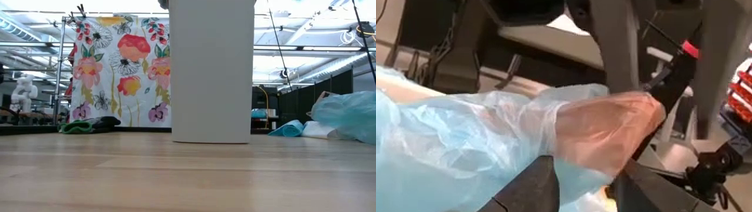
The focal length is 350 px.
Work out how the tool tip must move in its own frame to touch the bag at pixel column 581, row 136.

0.003 m to the left / 0.013 m up / 0.000 m forward

